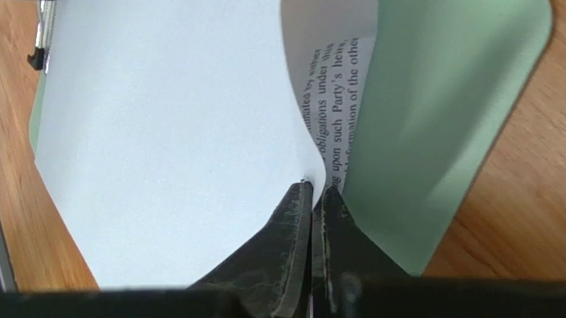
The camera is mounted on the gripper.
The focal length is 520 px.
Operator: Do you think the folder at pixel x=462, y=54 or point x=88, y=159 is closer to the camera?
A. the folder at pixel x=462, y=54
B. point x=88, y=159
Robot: A
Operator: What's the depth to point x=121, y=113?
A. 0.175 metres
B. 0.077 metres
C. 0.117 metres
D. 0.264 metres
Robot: D
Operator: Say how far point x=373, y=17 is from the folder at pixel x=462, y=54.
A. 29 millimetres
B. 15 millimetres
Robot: A
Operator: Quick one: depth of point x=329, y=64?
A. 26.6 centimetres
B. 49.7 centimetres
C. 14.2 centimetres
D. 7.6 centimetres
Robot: C
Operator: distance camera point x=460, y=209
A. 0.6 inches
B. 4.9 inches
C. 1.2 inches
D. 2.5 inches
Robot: B
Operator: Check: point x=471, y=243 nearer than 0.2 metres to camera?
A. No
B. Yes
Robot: B
